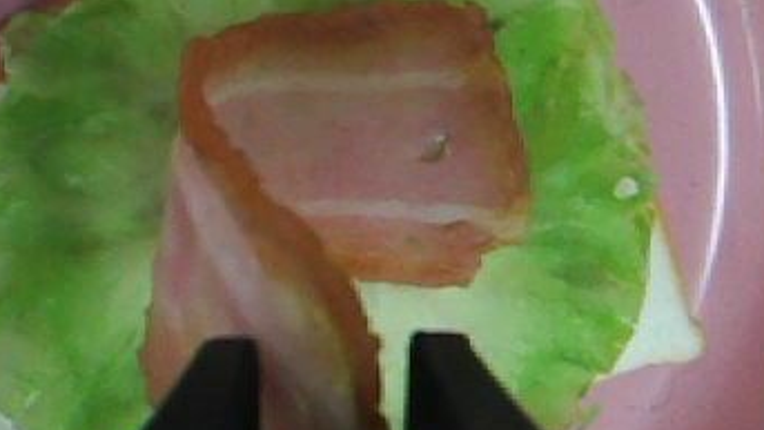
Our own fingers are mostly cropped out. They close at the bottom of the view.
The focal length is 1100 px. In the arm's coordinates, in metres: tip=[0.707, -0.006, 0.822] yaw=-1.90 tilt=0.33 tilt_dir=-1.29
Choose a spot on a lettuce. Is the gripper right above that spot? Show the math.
Lettuce: at (67, 161)
Going straight down, the gripper lands at: (327, 414)
Gap right in the image ≈ -0.024 m
Gap up in the image ≈ 0.016 m
Image right, in the arm's axes = (cos(yaw), sin(yaw)) = (cos(-1.90), sin(-1.90)) = (-0.323, -0.946)
Image up, in the arm's axes = (-sin(yaw), cos(yaw)) = (0.946, -0.323)
Move = gap right * image right + gap up * image up = -0.024 * (-0.323, -0.946) + 0.016 * (0.946, -0.323) = (0.023, 0.018) m
New position = tip + move = (0.707, -0.006) + (0.023, 0.018) = (0.730, 0.012) m
Length of the move = sqrt(0.023^2 + 0.018^2) = 0.029 m
Lined up (within 0.02 m)? 0.029 >= 0.02, so no
